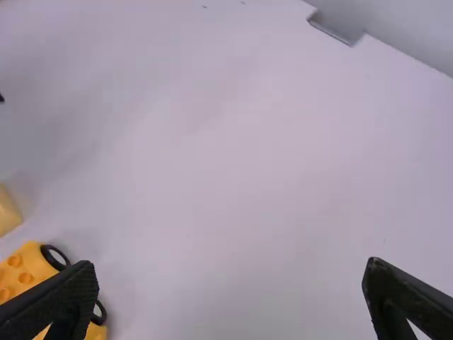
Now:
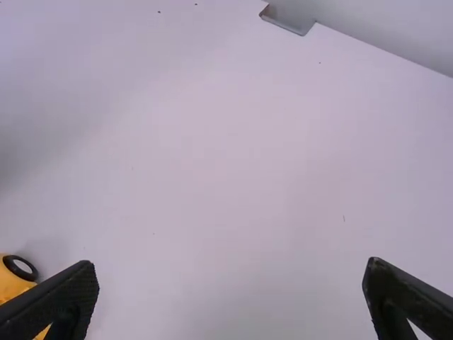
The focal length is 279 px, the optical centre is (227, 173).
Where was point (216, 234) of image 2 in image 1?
[251, 244]
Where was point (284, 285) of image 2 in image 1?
[317, 304]
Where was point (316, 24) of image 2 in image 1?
[365, 35]
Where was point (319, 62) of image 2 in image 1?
[366, 75]
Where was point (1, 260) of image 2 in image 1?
[39, 248]
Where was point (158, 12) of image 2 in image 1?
[204, 8]
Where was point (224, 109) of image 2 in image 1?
[266, 115]
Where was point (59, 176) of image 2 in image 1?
[95, 167]
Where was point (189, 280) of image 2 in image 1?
[220, 288]
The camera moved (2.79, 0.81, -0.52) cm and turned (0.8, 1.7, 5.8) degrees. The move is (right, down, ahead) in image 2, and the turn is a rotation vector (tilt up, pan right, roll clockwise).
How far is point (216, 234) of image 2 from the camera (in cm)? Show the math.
Match in image 1: (251, 244)
Lens distortion: small
Without the rotation = (251, 244) rotated by (-0.8, -1.7, -5.8) degrees = (250, 246)
Disparity in x = 250 − 216 = 34 px
Pixels from centre = 250 − 227 = 23 px
Depth = (focal length × move right − pixels from centre × move ahead) ÷ disparity = (279 × 2.79 − 23 × (-0.52)) ÷ 34 = (778.41 − (-11.96)) ÷ 34 = 790.37 ÷ 34 = 23.2 cm
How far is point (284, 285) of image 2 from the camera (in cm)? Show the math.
Match in image 1: (317, 304)
Lens distortion: small
Without the rotation = (317, 304) rotated by (-0.8, -1.7, -5.8) degrees = (321, 298)
Disparity in x = 321 − 284 = 37 px
Pixels from centre = 321 − 227 = 94 px
Depth = (focal length × move right − pixels from centre × move ahead) ÷ disparity = (279 × 2.79 − 94 × (-0.52)) ÷ 37 = (778.41 − (-48.88)) ÷ 37 = 827.29 ÷ 37 = 22.4 cm
